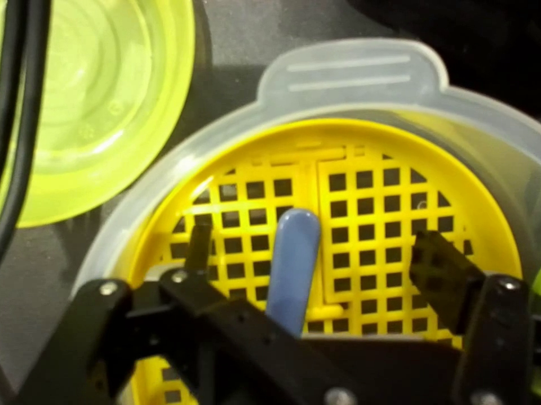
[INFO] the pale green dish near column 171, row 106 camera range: 5.3 inches
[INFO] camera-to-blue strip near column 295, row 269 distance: 6.4 inches
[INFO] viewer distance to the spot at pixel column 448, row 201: 6.8 inches
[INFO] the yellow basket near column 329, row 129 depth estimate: 6.1 inches
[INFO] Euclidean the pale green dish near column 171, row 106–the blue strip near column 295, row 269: 3.0 inches
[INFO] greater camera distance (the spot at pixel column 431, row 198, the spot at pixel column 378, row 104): the spot at pixel column 431, row 198
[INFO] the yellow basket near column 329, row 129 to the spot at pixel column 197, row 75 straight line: 2.5 inches
